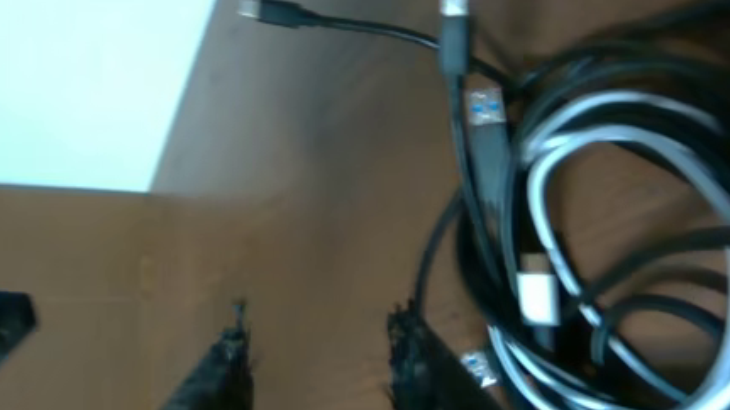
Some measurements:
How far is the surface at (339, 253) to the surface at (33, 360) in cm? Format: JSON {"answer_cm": 78.6}
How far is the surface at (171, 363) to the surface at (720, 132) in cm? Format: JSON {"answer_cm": 73.9}
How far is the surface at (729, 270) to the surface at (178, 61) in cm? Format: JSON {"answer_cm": 74.0}
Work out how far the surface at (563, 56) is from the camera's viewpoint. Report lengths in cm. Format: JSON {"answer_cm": 19.2}
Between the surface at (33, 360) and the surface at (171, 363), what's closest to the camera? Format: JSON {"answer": "surface at (171, 363)"}
